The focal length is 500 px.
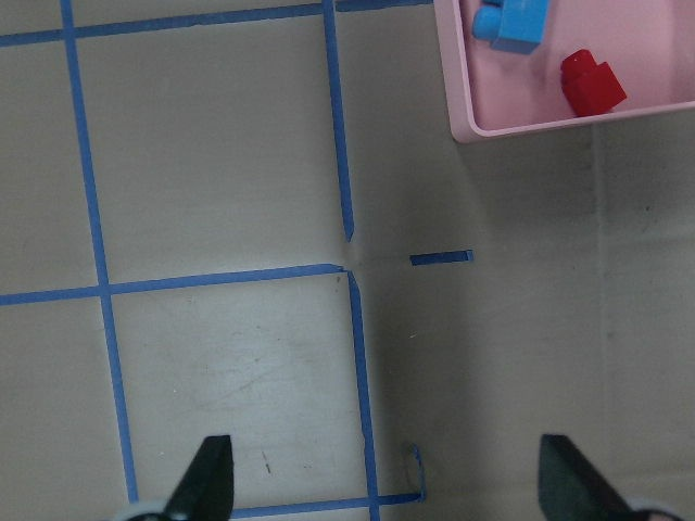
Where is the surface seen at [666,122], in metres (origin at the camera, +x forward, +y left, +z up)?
(0.472, -0.297, 0.132)

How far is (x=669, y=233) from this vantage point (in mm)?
481

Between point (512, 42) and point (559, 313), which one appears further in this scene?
point (559, 313)

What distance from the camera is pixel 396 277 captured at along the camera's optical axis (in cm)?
48.4

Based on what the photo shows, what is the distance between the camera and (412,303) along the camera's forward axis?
0.487m

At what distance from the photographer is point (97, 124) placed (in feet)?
1.542

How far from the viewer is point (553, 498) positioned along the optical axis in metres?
0.135

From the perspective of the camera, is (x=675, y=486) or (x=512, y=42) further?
(x=675, y=486)

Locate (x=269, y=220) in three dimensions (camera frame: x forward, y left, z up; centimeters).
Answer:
(47.9, 7.7, 4.0)

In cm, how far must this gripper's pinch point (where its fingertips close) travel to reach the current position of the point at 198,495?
6.6

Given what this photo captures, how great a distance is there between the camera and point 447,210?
47.8 centimetres

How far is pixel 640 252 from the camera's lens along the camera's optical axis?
1.583 ft

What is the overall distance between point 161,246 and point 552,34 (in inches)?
16.34

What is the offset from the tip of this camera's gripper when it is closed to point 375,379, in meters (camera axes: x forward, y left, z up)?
(0.333, -0.012, -0.057)

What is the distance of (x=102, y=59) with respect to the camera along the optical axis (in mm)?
464

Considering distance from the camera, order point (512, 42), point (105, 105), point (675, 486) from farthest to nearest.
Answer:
point (675, 486) > point (105, 105) > point (512, 42)

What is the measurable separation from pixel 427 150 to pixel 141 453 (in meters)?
0.408

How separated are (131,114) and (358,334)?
0.298 m

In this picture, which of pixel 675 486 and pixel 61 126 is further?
pixel 675 486

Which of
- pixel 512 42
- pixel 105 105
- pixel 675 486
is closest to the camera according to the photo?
pixel 512 42

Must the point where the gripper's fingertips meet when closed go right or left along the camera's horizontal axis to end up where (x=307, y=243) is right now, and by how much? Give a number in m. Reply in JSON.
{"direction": "left", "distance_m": 0.053}

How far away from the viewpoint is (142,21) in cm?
46.1

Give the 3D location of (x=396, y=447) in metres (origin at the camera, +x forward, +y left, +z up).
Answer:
(0.500, -0.046, -0.184)

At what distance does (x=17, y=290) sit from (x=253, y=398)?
9.84 inches

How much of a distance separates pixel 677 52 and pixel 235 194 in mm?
432

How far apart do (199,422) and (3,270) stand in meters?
0.238

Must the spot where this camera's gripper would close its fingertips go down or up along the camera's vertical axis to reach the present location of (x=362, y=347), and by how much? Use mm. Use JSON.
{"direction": "down", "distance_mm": 26}
